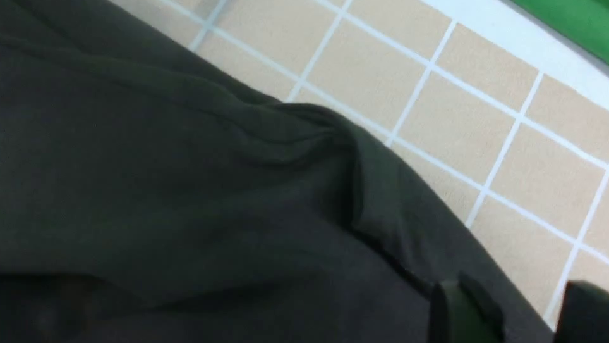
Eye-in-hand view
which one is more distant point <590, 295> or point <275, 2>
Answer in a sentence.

When point <590, 295> and point <275, 2> are compared by camera distance, the farther is point <275, 2>.

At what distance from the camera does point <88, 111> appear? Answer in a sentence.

In this image, the depth of point <88, 111> is roughly 23.4 centimetres.

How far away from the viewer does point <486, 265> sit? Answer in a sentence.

The distance between the lens and point <486, 265> is 24.0 centimetres.

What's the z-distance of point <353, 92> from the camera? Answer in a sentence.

The z-distance from the camera to point <353, 92> is 26.6 centimetres.

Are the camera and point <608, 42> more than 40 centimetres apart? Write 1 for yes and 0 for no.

0

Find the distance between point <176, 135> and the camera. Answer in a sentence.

The camera is separated from point <176, 135> by 23.6 centimetres.

